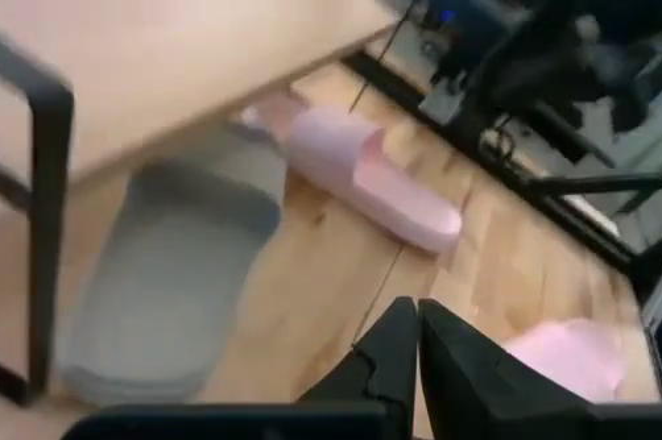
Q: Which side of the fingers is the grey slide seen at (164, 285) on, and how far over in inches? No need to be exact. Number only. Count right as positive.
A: -6
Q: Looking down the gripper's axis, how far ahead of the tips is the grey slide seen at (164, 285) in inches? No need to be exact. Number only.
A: 6
